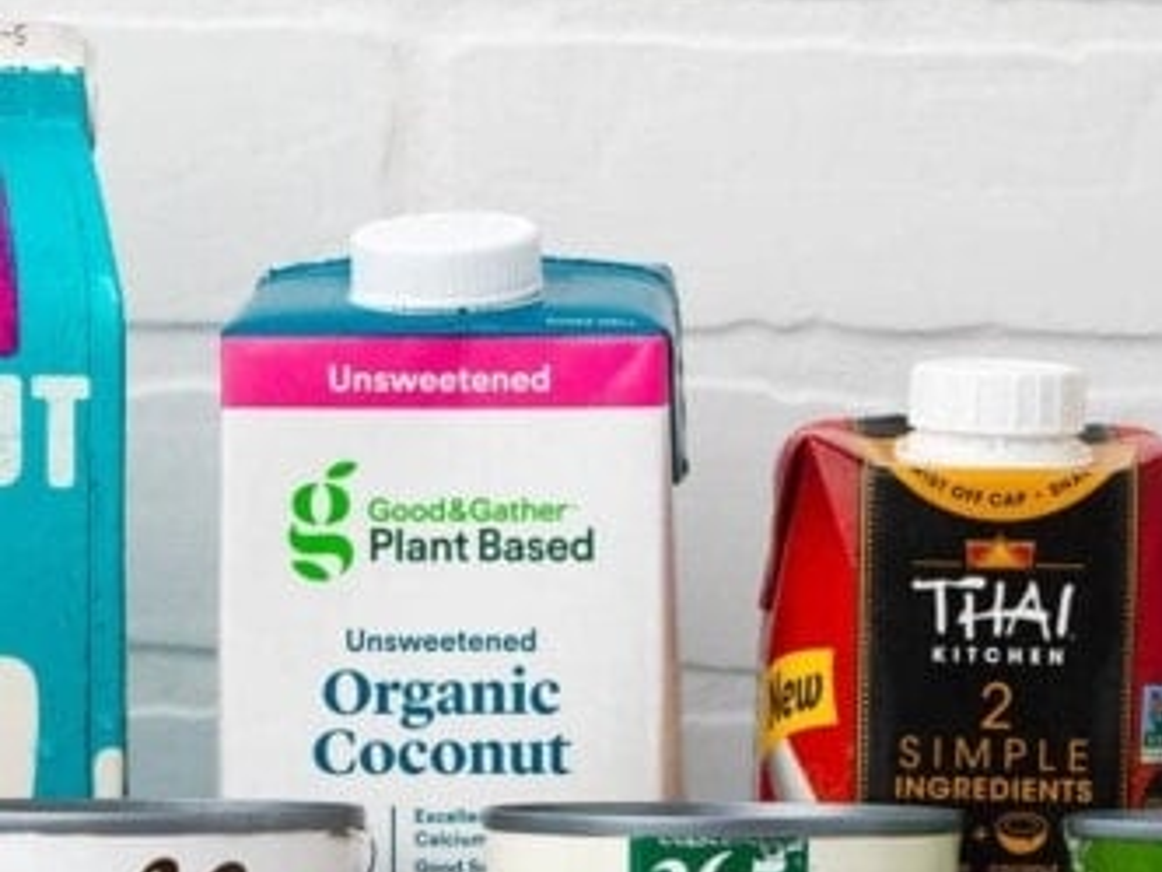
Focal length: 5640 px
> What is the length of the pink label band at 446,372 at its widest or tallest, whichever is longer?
Looks like 7.2 cm.
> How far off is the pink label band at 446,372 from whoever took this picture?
Somewhere near 91.6 cm.
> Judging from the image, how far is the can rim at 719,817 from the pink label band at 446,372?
My estimate is 10.9 cm.
